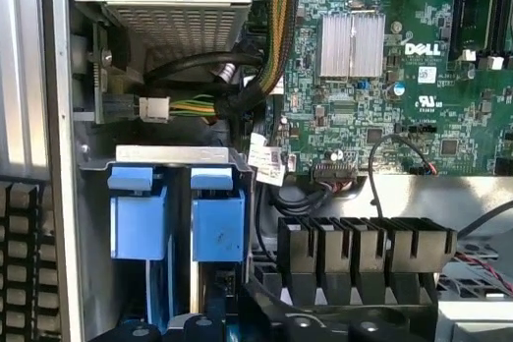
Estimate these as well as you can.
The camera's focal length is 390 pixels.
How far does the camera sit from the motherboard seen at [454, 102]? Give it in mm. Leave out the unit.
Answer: 286
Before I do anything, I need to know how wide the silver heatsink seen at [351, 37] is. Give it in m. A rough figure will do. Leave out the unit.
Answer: 0.04
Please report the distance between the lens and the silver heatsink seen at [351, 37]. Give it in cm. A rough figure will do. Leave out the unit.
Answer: 27
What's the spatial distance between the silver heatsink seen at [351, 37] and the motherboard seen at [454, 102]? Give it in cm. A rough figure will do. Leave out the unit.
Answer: 9
